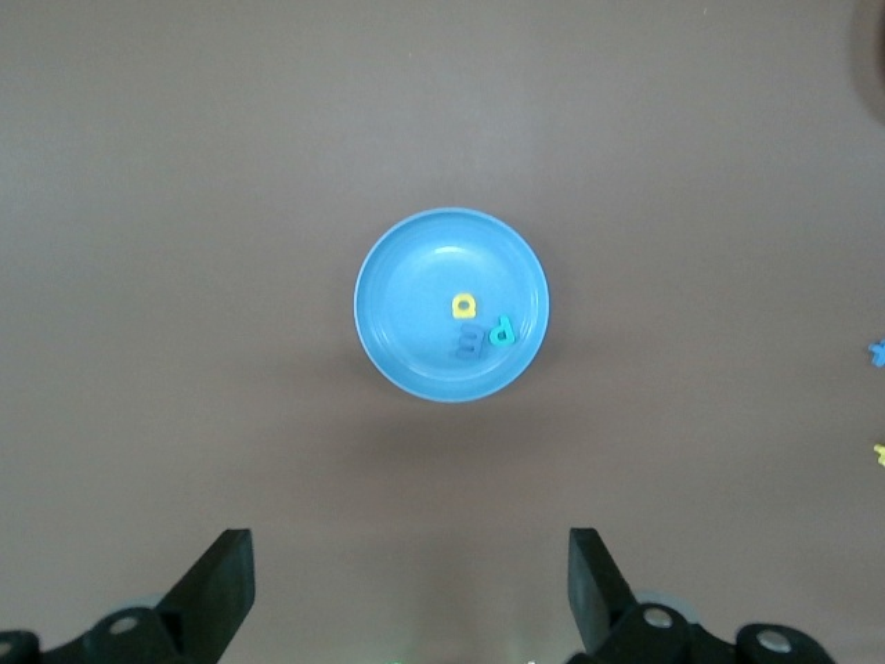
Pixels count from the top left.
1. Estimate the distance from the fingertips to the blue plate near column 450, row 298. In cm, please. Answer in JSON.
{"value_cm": 41.0}
